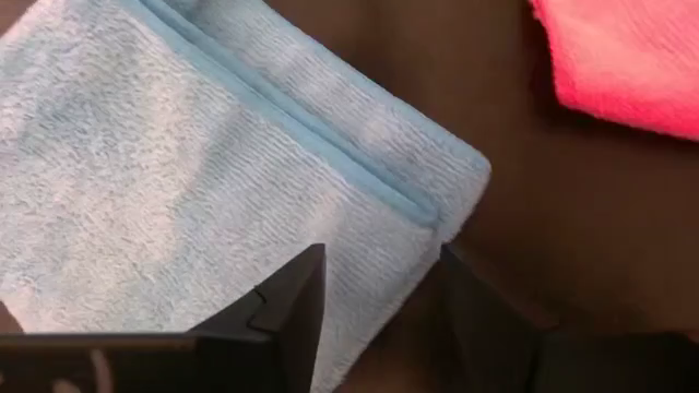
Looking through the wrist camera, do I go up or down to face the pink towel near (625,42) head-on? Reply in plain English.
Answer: The answer is up.
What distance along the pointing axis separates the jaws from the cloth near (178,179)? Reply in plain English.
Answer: 0.032 meters in the pointing direction.
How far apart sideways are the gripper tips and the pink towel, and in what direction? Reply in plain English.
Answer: Approximately 0.073 meters right.
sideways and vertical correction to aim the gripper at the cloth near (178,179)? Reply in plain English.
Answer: Shift it 0.076 meters left and 0.017 meters up.
